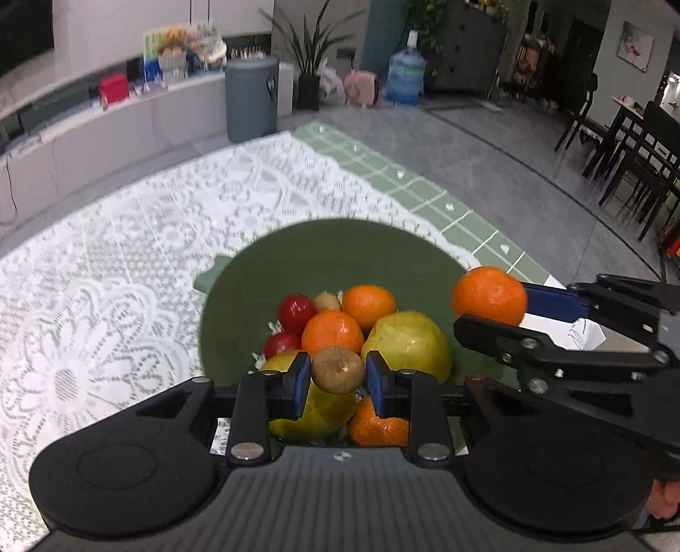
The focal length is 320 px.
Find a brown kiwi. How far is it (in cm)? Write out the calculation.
Location: (337, 368)
Opposite edges: (336, 395), (338, 345)
Size in the image = sqrt((338 - 336)^2 + (395 - 345)^2) = 50 px
True size ≈ 2.4 cm
Depth = focal length * true size / size in the image = 320 * 2.4 / 50 = 15.4 cm
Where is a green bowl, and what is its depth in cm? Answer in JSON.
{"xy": [332, 254], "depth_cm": 26.8}
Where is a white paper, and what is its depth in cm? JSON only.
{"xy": [588, 335], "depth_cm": 32.1}
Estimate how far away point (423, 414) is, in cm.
7.7
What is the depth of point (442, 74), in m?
2.137
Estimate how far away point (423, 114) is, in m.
1.959
